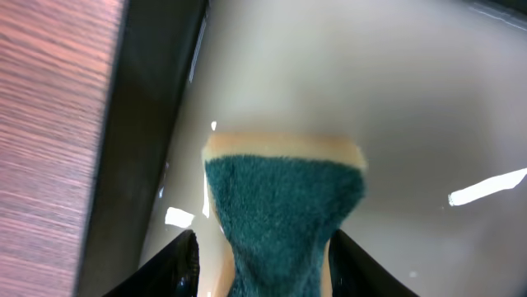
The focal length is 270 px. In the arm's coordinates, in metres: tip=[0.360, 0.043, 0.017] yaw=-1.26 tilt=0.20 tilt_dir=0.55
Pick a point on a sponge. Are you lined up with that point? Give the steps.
Sponge: at (286, 181)
Where the gripper would land: (261, 243)
Error right in the picture ≈ 0.008 m
Error up in the picture ≈ 0.025 m
Picture right, in the arm's axes = (cos(yaw), sin(yaw)) = (cos(-1.26), sin(-1.26)) = (0.306, -0.952)
Picture up, in the arm's axes = (-sin(yaw), cos(yaw)) = (0.952, 0.306)
Move = error right × picture right + error up × picture up = 0.008 × (0.306, -0.952) + 0.025 × (0.952, 0.306) = (0.026, 0.000) m
Goal = tip + move = (0.360, 0.043) + (0.026, 0.000) = (0.386, 0.043) m
Length of the move = √(0.026² + 0.000²) = 0.026 m
Lined up (within 0.02 m)? 0.026 ≥ 0.02, so no
